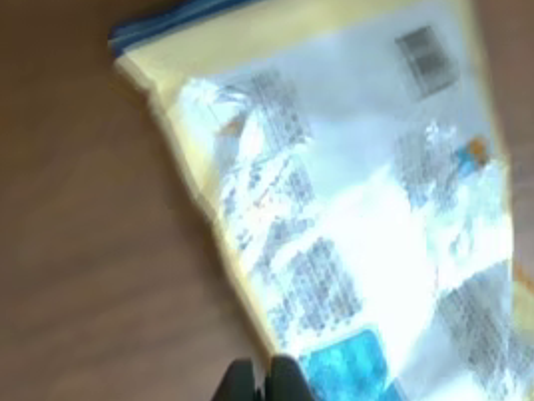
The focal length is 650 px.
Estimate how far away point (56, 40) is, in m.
0.233
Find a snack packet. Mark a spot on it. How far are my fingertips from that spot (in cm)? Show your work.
Where the fingertips would meet: at (263, 392), depth ≈ 9.5 cm
Snack packet: at (309, 70), depth ≈ 23.1 cm
Forward = object depth − fingertip depth = 23.1 − 9.5 = 13.6 cm
Right of the fingertips ≈ 1.5 cm
Down from the fingertips ≈ -6.6 cm
Straight-line distance = √(forward² + right² + down²) = √(13.6² + 1.5² + (-6.6)²) = 15.2 cm
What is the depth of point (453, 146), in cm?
24.9
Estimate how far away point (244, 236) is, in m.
0.243
